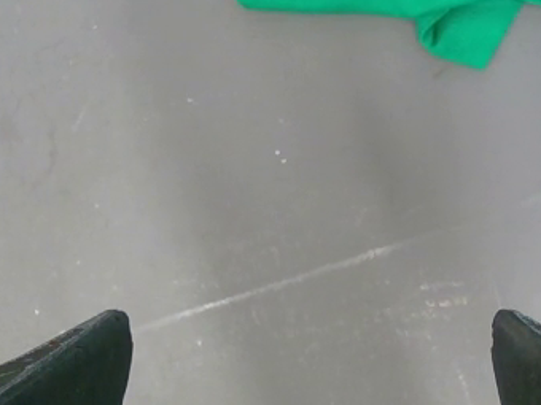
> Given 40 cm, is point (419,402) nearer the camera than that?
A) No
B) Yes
B)
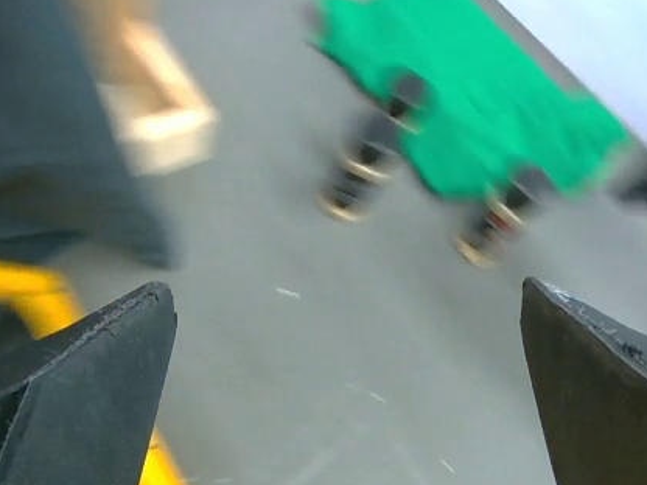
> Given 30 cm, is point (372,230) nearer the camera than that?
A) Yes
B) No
B)
